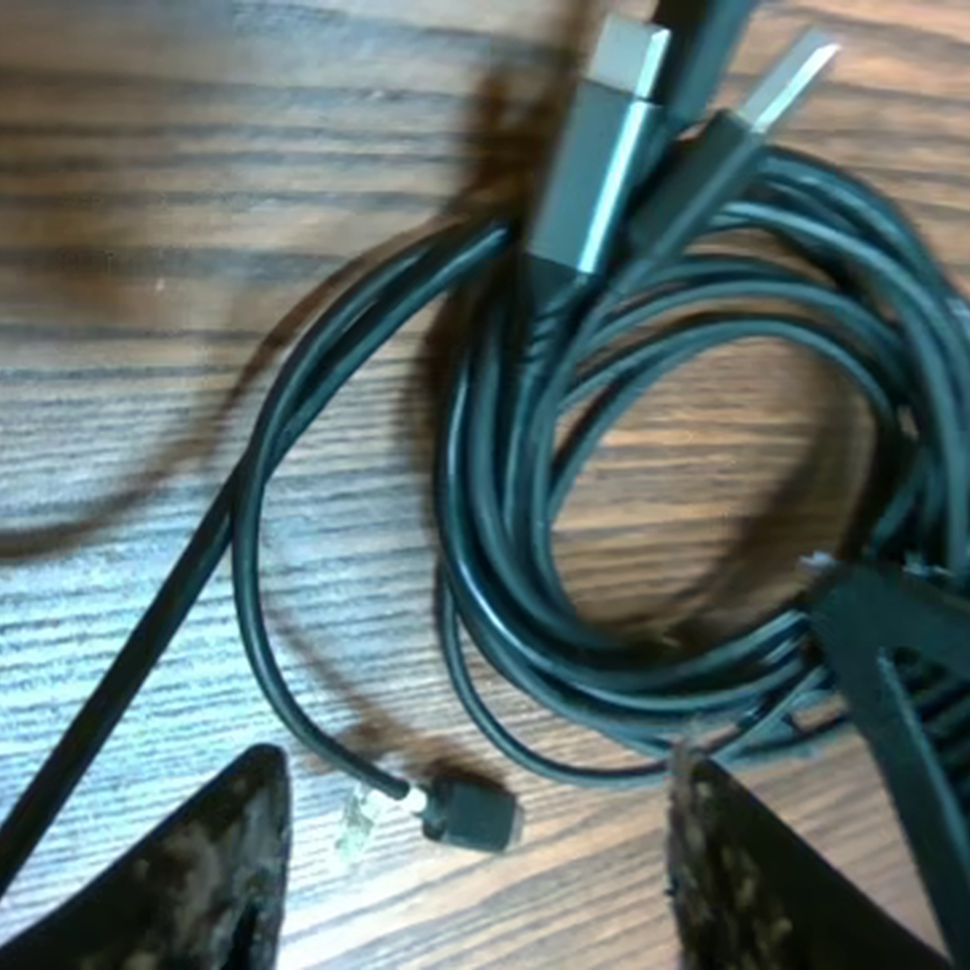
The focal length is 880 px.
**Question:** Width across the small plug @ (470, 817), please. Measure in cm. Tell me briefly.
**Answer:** Somewhere near 1.4 centimeters.

